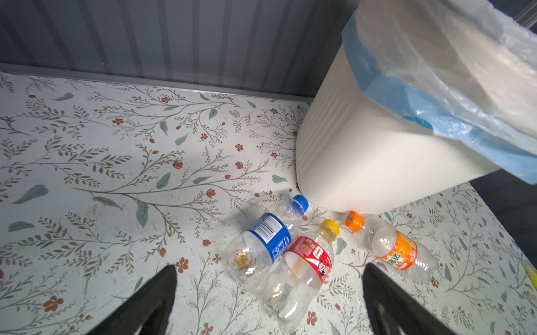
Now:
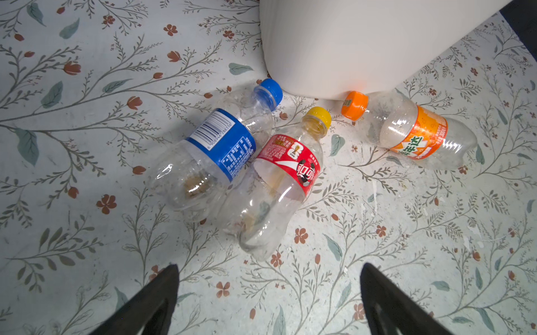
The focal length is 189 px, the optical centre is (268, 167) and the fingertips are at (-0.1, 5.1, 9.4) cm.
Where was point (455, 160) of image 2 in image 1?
[426, 276]
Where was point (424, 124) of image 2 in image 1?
[401, 245]
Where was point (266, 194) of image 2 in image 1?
[288, 277]
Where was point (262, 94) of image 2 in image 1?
[296, 205]
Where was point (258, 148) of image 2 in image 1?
[290, 243]
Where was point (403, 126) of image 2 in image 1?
[387, 244]
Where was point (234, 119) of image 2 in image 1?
[282, 224]
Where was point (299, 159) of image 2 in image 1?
[320, 259]
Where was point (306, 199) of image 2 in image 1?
[320, 289]
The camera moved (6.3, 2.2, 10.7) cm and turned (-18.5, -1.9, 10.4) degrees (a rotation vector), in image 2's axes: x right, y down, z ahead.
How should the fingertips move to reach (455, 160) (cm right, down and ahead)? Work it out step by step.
Match in image 1: (426, 276)
Lens distortion: small
Corrected for the turn = (426, 276) rotated by (18.5, 1.9, -10.4) degrees = (431, 180)
Shift in x = 431 - 455 = -24 px
Pixels from centre = 431 - 268 = 163 px
Depth = (focal length * move right - pixels from centre * move ahead) / shift = (189 * 6.3 - 163 * 10.7) / (-24) = (1190.7 - 1744.1) / (-24) = -553.4 / (-24) = 23.1 cm
Right of the camera = (x - centre x) * depth / focal length = (455 - 268) * 23.1 / 189 = 22.9 cm
Down from the camera = (y - centre y) * depth / focal length = (160 - 167) * 23.1 / 189 = -0.9 cm
Offset = (right, down, depth) - fingertips = (22.9, -0.9, 23.1) - (-0.1, 5.1, 9.4) = (23.0, -6.0, 13.7) cm
Between the fingers? no
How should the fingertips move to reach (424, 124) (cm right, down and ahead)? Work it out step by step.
Match in image 1: (401, 245)
Lens distortion: small, but non-square pixels can throw off triangulation
Depth ≈ 21.2 cm
Right of the camera ≈ 17.5 cm
Down from the camera ≈ -4.6 cm
Offset = (right, down, depth) - fingertips = (17.5, -4.6, 21.2) - (-0.1, 5.1, 9.4) = (17.6, -9.7, 11.8) cm
Between the fingers? no
